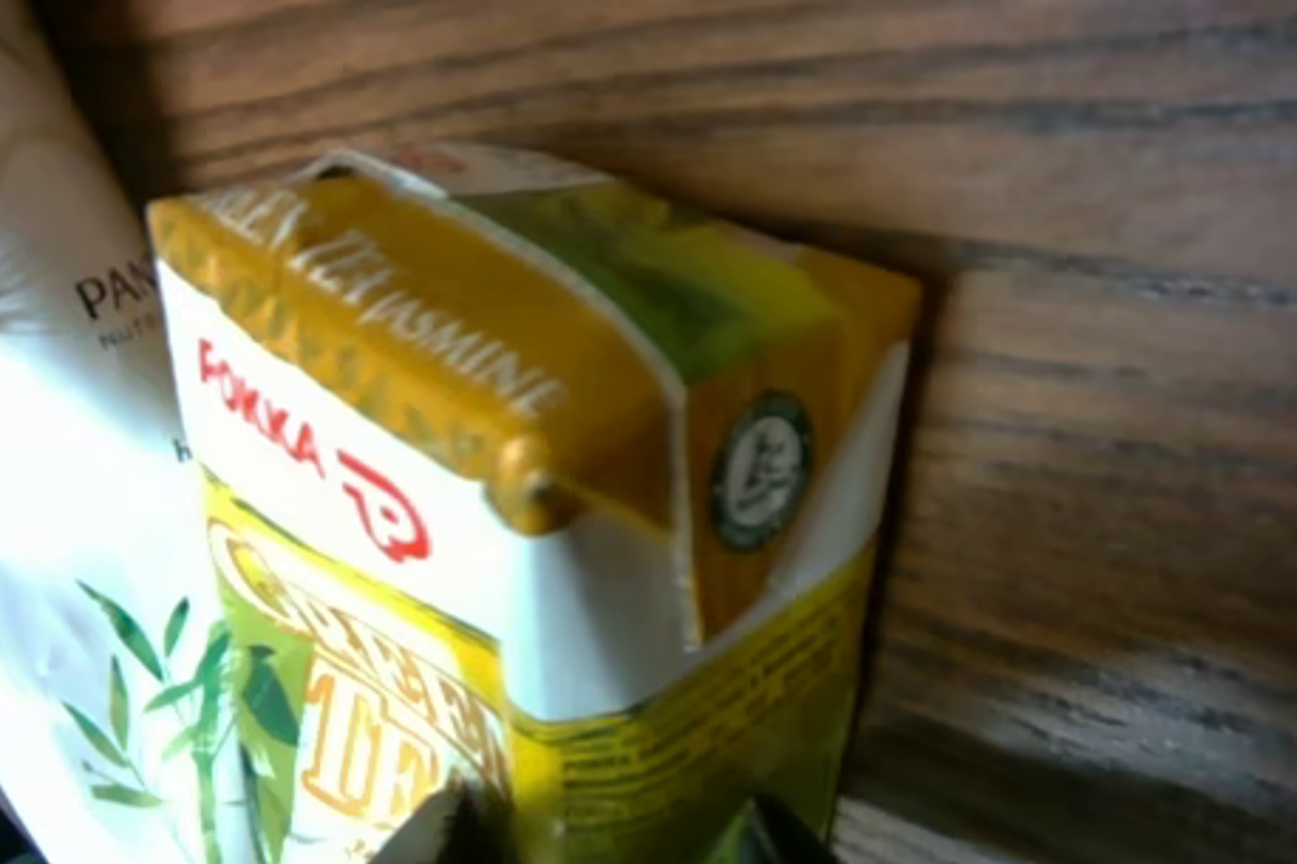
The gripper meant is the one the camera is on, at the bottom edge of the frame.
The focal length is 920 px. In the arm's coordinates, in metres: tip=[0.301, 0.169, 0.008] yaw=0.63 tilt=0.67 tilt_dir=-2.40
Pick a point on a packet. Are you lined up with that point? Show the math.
Packet: pixel (542, 386)
Going straight down, the gripper lands at: (604, 843)
Error right in the image ≈ 0.006 m, ignoring height (the point only appears left of the landing spot because of the viewpoint)
Error up in the image ≈ 0.055 m
Image right, in the arm's axes = (cos(yaw), sin(yaw)) = (cos(0.63), sin(0.63)) = (0.808, 0.589)
Image up, in the arm's axes = (-sin(yaw), cos(yaw)) = (-0.589, 0.808)
Move = error right * image right + error up * image up = 0.006 * (0.808, 0.589) + 0.055 * (-0.589, 0.808) = (-0.028, 0.048) m
Target = tip + move = (0.301, 0.169) + (-0.028, 0.048) = (0.273, 0.217) m
Length of the move = sqrt((-0.028)^2 + 0.048^2) = 0.056 m
Lined up (within 0.02 m)? 0.056 >= 0.02, so no
